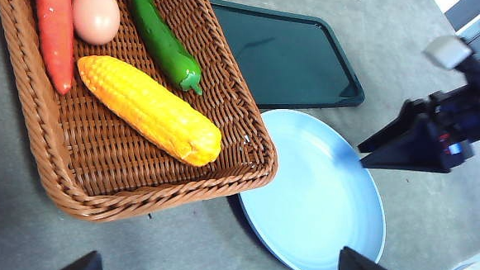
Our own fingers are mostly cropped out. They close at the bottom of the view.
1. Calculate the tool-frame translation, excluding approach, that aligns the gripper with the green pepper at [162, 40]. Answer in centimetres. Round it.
Move the gripper 6 centimetres left and 6 centimetres up.
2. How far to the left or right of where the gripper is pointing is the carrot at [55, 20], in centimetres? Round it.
Something like 14 centimetres left.
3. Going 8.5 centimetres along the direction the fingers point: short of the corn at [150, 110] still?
yes
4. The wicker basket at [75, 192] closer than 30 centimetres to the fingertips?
yes
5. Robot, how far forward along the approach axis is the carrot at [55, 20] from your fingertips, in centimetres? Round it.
Approximately 23 centimetres.
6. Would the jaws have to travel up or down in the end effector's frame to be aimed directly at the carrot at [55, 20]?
In the tool frame, pointing straight at the carrot at [55, 20] requires the gripper to move up.
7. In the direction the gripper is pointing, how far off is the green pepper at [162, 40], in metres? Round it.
Around 0.29 metres to go.
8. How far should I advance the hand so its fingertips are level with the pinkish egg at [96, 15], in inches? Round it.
10 inches.
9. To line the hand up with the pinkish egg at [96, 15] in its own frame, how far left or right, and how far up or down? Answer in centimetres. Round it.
The alignment correction needed for the pinkish egg at [96, 15] in the end effector's frame is 11 centimetres left and 8 centimetres up.
